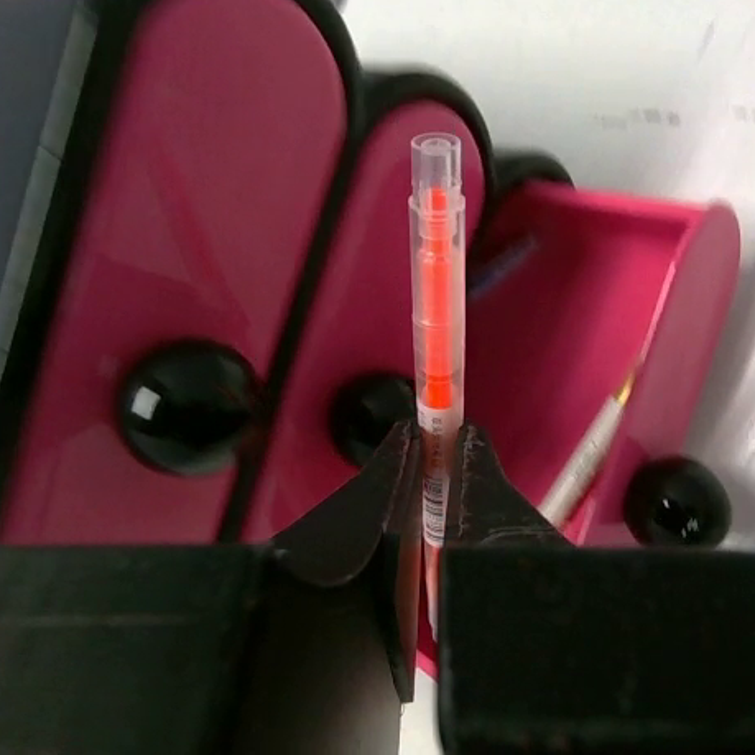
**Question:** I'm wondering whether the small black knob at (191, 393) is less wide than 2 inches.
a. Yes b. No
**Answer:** a.

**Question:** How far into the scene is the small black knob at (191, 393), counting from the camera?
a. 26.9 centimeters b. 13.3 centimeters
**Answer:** b.

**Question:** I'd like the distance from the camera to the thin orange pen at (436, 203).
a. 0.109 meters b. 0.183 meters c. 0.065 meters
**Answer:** a.

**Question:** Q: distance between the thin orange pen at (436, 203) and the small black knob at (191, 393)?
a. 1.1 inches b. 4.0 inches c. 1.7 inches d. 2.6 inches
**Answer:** d.

